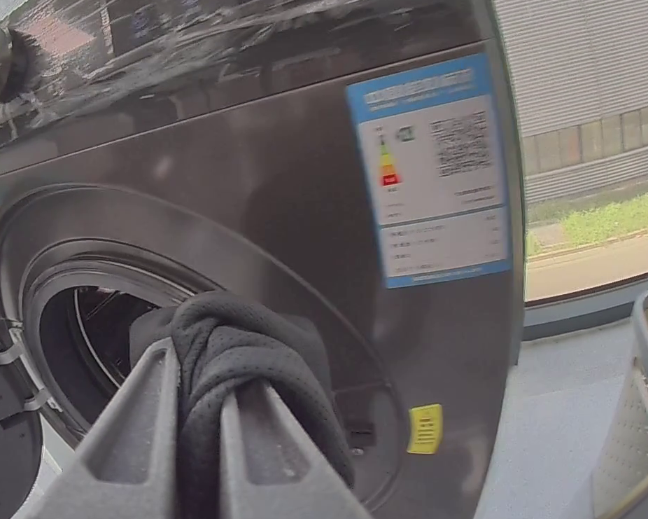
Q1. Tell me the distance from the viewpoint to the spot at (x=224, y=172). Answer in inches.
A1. 7.6in

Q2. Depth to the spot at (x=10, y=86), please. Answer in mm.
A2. 163mm

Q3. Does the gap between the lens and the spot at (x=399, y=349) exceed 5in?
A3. Yes

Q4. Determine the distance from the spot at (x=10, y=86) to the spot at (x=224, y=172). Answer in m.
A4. 0.169m

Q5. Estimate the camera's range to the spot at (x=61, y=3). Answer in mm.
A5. 147mm

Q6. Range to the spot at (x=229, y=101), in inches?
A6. 6.7in

